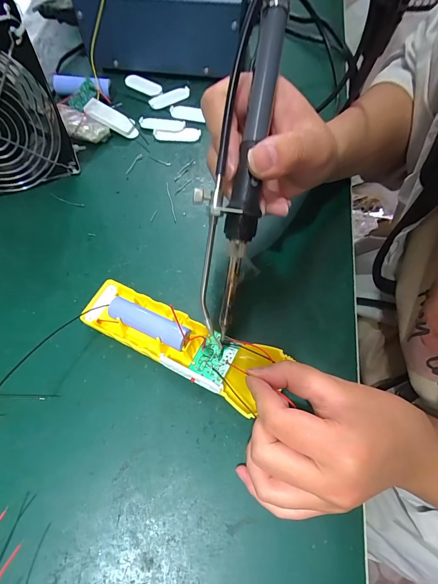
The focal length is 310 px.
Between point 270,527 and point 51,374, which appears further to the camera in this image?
point 51,374

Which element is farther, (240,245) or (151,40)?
(151,40)

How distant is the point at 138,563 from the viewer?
0.168m

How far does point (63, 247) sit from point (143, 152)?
139mm

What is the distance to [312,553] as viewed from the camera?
18.0 centimetres

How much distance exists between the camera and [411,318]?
0.281 metres

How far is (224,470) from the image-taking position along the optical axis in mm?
202

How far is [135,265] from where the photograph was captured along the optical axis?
0.945 ft

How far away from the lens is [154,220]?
316 millimetres

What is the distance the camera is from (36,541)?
169 mm

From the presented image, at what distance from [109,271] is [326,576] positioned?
28.2 cm

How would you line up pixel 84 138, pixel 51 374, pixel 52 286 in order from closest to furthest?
pixel 51 374
pixel 52 286
pixel 84 138

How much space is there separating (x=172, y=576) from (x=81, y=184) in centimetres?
35.3

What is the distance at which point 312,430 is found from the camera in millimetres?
158

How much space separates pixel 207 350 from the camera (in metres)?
0.220

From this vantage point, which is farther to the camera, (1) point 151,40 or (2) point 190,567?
(1) point 151,40

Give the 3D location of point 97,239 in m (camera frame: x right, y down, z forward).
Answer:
(-0.117, -0.046, 0.299)

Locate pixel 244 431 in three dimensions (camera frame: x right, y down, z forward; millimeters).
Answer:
(18, 105, 217)

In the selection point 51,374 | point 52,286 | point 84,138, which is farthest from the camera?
point 84,138

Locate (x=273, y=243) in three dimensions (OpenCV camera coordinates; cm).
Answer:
(4.8, -4.0, 30.6)

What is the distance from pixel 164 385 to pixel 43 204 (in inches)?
8.85

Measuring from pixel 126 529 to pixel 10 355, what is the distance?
16.4 centimetres

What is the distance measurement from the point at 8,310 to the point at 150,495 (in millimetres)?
196
